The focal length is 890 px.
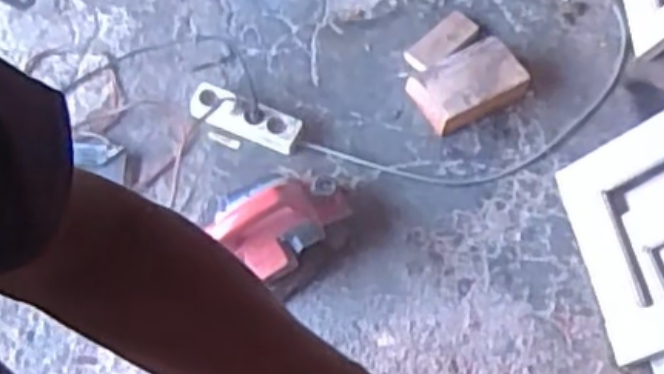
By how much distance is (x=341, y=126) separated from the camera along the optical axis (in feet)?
5.180

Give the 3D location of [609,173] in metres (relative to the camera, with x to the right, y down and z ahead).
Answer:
(0.465, -0.023, 1.501)

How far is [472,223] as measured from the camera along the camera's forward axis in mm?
1517

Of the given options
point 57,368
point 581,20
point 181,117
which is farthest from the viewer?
point 581,20

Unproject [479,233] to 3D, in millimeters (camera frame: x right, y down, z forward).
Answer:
(250, 78, 1510)

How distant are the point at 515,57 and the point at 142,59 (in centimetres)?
69.2

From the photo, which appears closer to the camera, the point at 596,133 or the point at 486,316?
the point at 486,316

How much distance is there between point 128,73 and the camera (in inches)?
63.06

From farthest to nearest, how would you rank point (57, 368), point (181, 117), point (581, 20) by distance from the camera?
point (581, 20), point (181, 117), point (57, 368)

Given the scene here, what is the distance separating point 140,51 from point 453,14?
1.948 feet

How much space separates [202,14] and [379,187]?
0.488 m

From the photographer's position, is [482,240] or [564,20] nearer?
[482,240]

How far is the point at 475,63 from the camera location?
1.589 meters

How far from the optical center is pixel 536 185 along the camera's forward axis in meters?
1.565

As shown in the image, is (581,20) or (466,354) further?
(581,20)

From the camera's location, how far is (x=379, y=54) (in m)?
1.657

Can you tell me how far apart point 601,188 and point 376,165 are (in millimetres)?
380

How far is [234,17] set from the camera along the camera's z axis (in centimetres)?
169.7

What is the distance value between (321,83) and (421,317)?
1.550 feet

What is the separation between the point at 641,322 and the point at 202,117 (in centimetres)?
79.8

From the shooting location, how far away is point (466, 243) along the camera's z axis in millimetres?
1498

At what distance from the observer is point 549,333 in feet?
4.712

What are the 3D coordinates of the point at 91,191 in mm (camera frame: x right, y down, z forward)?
(-127, 2, 467)
